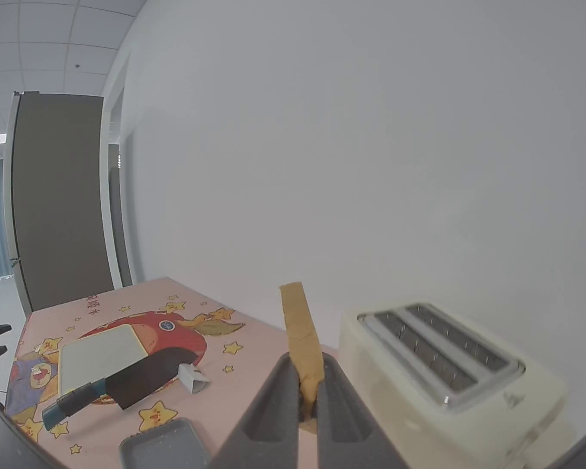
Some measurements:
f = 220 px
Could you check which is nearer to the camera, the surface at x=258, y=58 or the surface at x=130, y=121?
The surface at x=258, y=58
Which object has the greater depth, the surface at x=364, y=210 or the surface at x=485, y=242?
The surface at x=364, y=210
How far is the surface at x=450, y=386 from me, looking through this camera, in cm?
Around 10.9cm
